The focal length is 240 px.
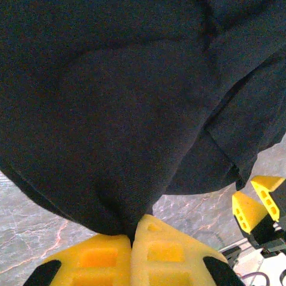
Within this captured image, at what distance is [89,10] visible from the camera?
15.9 cm

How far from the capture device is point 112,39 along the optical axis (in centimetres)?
17.5

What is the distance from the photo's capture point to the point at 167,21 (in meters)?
0.197

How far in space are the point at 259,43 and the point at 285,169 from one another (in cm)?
39.7

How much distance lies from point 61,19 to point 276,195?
0.316 meters

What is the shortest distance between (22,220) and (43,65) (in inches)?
5.33

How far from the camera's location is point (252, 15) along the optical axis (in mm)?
222

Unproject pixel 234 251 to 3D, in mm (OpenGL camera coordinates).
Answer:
(202, -241, -529)

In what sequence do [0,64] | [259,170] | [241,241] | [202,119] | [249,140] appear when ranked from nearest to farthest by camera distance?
[0,64] → [202,119] → [249,140] → [259,170] → [241,241]

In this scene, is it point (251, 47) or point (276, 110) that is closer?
point (251, 47)

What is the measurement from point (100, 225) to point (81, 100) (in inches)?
4.36

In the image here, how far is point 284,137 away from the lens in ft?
1.509

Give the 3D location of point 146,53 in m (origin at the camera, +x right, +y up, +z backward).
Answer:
(0.002, 0.073, -0.191)

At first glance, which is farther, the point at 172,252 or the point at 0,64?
the point at 0,64

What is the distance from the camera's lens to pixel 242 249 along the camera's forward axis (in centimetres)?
57.6

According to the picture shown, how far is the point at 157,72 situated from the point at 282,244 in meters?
0.286

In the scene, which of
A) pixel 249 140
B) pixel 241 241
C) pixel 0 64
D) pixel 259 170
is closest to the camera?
pixel 0 64

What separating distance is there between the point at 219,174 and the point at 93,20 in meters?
0.232

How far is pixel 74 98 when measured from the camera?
16.3cm

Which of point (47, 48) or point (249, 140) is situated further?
point (249, 140)

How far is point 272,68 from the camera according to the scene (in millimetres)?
277

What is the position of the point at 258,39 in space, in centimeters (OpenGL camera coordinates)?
(10.9, 9.8, -22.8)

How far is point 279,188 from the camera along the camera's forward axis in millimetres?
319
